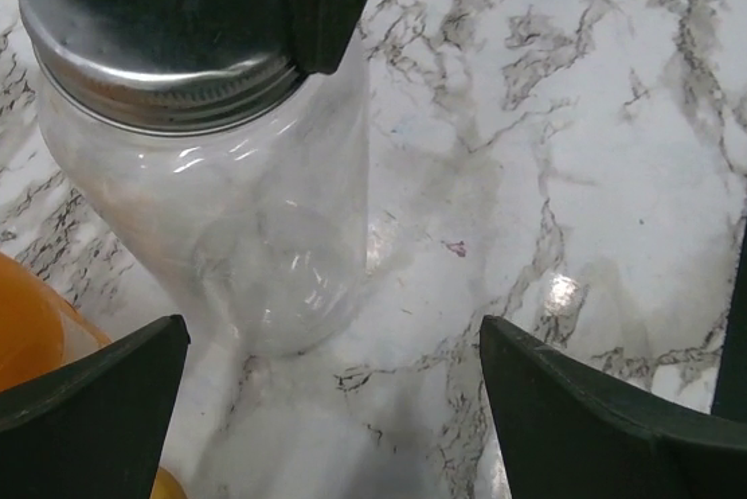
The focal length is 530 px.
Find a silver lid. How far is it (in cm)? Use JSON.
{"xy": [155, 28], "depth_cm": 8.3}
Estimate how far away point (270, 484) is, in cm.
17.6
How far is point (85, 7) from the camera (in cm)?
8.3
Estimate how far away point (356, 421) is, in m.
0.19
